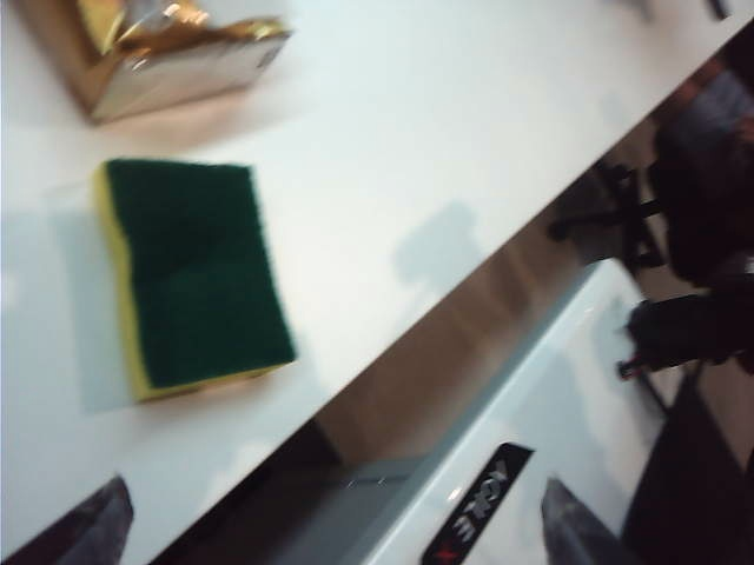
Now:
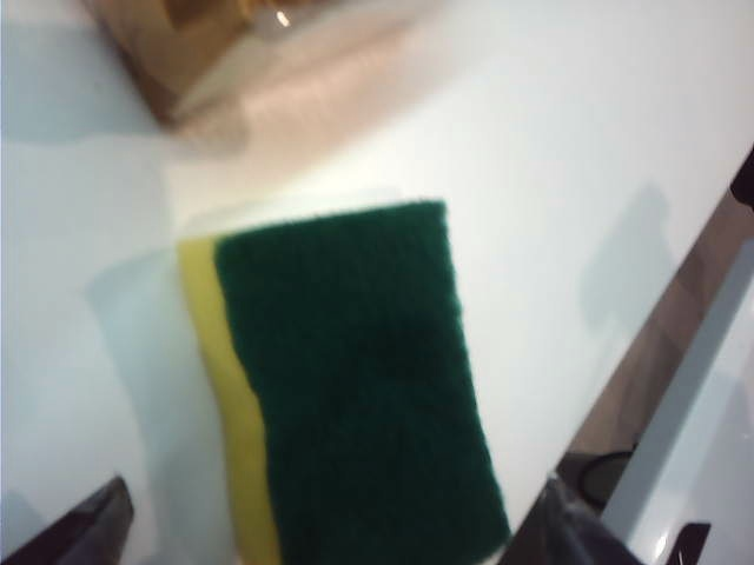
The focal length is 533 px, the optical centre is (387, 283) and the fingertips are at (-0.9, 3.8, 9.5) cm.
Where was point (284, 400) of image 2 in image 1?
[142, 243]
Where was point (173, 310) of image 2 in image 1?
[88, 212]
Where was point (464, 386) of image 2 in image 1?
[265, 268]
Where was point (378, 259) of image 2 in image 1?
[204, 188]
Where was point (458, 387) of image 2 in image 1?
[261, 268]
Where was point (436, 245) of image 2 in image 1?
[246, 189]
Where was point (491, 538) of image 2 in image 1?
[279, 355]
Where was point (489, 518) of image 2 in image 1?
[278, 344]
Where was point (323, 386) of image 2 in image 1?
[167, 244]
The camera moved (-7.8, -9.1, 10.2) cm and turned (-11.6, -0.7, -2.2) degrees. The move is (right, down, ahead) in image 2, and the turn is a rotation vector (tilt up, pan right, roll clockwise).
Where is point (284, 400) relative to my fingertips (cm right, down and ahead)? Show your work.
Match in image 1: (142, 243)
Lens distortion: small
Corrected for the turn = (142, 243) rotated by (11.6, 0.7, 2.2) degrees = (144, 122)
Parallax in y = 122 - 400 = -278 px
Pixels from centre = 122 - 283 = -161 px
Depth = (focal length * move down - pixels from centre * move ahead) / parallax = (533 * (-9.1) - (-161) * 10.2) / (-278) = (-4850.3 - (-1642.2)) / (-278) = -3208.1 / (-278) = 11.5 cm
Right of the camera = (x - centre x) * depth / focal length = (284 - 387) * 11.5 / 533 = -2.2 cm
Down from the camera = (y - centre y) * depth / focal length = (400 - 283) * 11.5 / 533 = 2.5 cm
Offset = (right, down, depth) - fingertips = (-2.2, 2.5, 11.5) - (-0.9, 3.8, 9.5) = (-1.3, -1.3, 2.0) cm
Between the fingers? no
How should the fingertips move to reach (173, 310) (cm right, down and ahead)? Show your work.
Match in image 1: (88, 212)
Lens distortion: small
Corrected for the turn = (88, 212) rotated by (11.6, 0.7, 2.2) degrees = (87, 86)
Parallax in y = 86 - 310 = -224 px
Pixels from centre = 86 - 283 = -197 px
Depth = (focal length * move down - pixels from centre * move ahead) / parallax = (533 * (-9.1) - (-197) * 10.2) / (-224) = (-4850.3 - (-2009.4)) / (-224) = -2840.9 / (-224) = 12.7 cm
Right of the camera = (x - centre x) * depth / focal length = (173 - 387) * 12.7 / 533 = -5.1 cm
Down from the camera = (y - centre y) * depth / focal length = (310 - 283) * 12.7 / 533 = 0.6 cm
Offset = (right, down, depth) - fingertips = (-5.1, 0.6, 12.7) - (-0.9, 3.8, 9.5) = (-4.2, -3.2, 3.2) cm
Between the fingers? no
